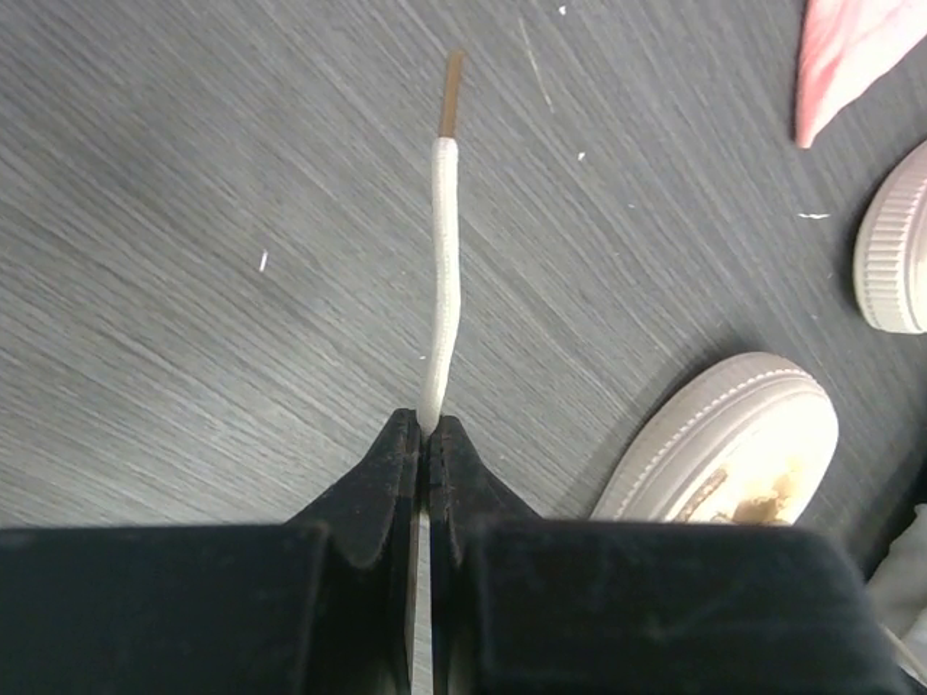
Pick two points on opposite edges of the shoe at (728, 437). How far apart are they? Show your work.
Physical size ≈ 10.0 cm
Edges: (638, 435), (836, 440)
Apparent size = √((836 - 638)² + (440 - 435)²) = 198 px
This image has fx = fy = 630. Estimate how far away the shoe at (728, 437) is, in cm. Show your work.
Depth = focal length × physical size / apparent size = 630 × 10.0 / 198 = 31.8 cm
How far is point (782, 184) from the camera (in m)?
0.316
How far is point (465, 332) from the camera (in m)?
0.263
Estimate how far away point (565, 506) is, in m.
0.319
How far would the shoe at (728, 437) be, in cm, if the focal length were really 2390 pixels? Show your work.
Depth = focal length × physical size / apparent size = 2390 × 10.0 / 198 = 120.7 cm
